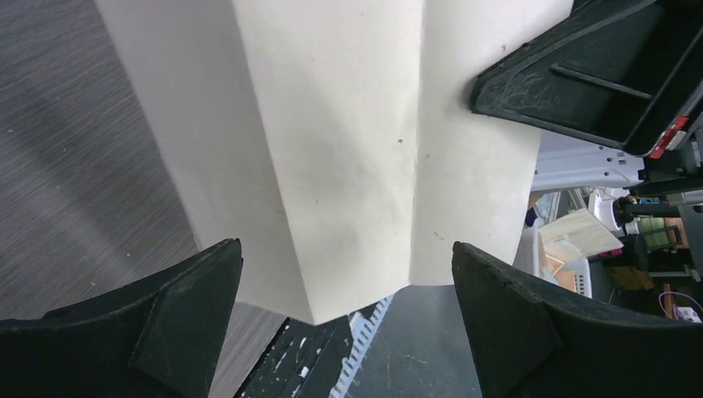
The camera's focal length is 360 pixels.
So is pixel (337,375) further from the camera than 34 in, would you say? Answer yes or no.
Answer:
No
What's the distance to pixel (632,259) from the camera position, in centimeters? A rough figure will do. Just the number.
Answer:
343
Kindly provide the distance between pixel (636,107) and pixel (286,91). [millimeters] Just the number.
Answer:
149
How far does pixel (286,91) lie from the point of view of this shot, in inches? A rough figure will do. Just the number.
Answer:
5
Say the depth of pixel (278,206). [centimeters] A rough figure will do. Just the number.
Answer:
16
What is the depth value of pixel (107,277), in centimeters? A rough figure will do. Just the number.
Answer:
31
